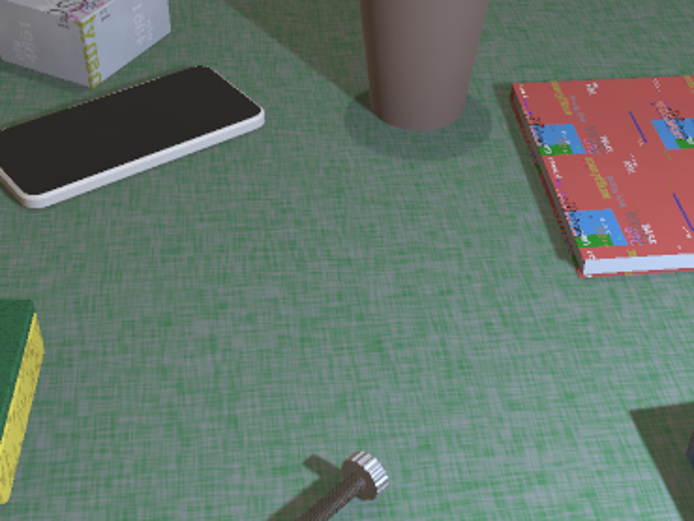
[request] Based on this photo, what's the distance between the surface at x=182, y=12 and the box located at x=81, y=14? (in cm) Just the number.
[reply] 10.8
[request] Camera-to-box located at x=81, y=14 range? (in cm) Just the number.
[reply] 66.3
[request] Estimate the camera's range to the surface at x=49, y=188. (in cm) Just the number.
[reply] 59.1
[request] i need the depth for the surface at x=494, y=113
(in cm) Just the number.
[reply] 66.7
[request] depth from camera for the surface at x=364, y=14
(in cm) Just the number.
[reply] 62.2
[request] So how far away from us is the surface at x=182, y=12 in this picture? (in cm) Just the number.
[reply] 75.9
[request] Tell me if the surface at x=179, y=94 is nearer to the camera than 37 cm. True or false?
[reply] False
